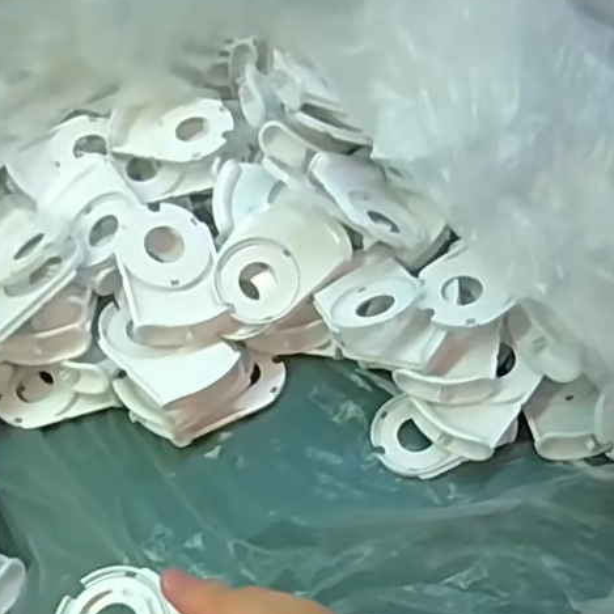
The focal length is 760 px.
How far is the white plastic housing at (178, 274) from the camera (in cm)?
45.4
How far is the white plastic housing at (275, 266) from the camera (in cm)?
46.2
